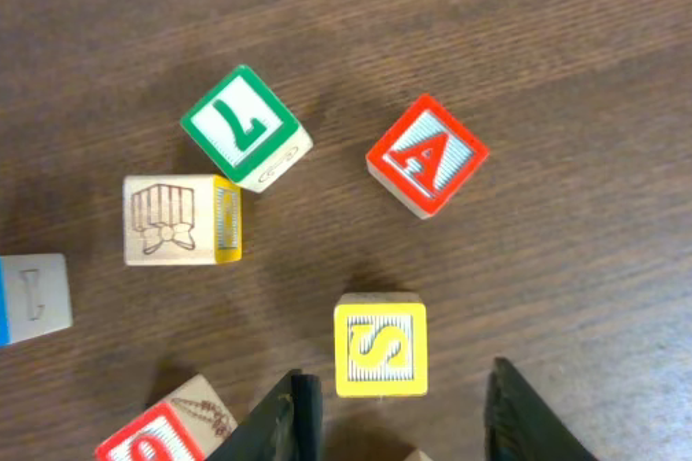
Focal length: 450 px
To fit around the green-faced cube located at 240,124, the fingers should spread 3.7cm.
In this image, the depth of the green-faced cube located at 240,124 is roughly 14.9cm.
